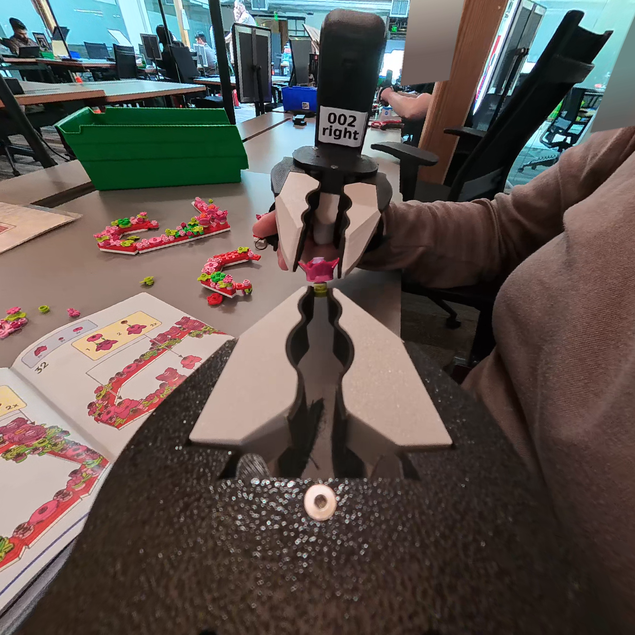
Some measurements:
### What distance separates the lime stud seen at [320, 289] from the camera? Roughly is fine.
6 in

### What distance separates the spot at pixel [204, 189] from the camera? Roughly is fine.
21 in

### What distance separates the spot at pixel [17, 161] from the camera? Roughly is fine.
115 in

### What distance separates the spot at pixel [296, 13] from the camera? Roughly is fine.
187 in

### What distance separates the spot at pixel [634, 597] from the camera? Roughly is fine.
4 in

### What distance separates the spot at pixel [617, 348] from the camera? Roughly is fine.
6 in

